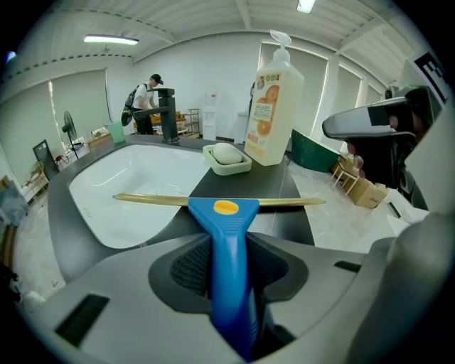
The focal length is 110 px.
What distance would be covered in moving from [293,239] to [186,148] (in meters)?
0.357

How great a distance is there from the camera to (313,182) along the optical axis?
1.711m

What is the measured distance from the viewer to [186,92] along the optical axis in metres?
2.506

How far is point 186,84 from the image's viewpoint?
2.376 m

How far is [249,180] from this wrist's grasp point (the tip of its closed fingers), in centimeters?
11.6

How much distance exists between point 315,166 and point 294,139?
79.5 cm

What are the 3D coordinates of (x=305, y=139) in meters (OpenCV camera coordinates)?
(1.580, -0.799, 1.814)

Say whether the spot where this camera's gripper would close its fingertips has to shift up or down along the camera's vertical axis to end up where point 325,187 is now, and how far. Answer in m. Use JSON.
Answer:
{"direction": "down", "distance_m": 0.109}

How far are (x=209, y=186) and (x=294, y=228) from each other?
0.147 meters

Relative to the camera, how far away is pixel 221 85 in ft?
7.307

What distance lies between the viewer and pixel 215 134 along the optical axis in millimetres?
2536

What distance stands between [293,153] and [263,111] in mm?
2587

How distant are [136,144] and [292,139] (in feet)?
8.773

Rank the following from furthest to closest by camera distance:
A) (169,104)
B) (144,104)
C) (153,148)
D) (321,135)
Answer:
(321,135)
(144,104)
(153,148)
(169,104)

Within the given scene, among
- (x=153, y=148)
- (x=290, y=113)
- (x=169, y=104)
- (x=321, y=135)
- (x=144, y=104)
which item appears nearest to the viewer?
(x=290, y=113)

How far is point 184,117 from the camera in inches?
107.35

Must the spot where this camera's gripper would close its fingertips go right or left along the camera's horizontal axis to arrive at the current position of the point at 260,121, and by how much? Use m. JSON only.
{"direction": "right", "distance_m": 0.071}

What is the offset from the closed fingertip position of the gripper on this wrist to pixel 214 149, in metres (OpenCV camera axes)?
(-0.035, -0.126, 0.141)

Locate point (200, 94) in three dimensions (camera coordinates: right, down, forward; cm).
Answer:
(-70.0, -231.9, 247.4)

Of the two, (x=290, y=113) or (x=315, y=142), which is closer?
(x=290, y=113)

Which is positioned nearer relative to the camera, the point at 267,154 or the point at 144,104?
the point at 267,154

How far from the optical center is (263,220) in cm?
13.7

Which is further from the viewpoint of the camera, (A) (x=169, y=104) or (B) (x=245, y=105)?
(B) (x=245, y=105)

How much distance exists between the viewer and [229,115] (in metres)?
2.597

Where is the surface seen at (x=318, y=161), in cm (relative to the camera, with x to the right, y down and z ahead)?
(201.2, -38.7, 191.9)

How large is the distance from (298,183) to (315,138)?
170.6 centimetres

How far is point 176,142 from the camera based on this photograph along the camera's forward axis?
36.7cm
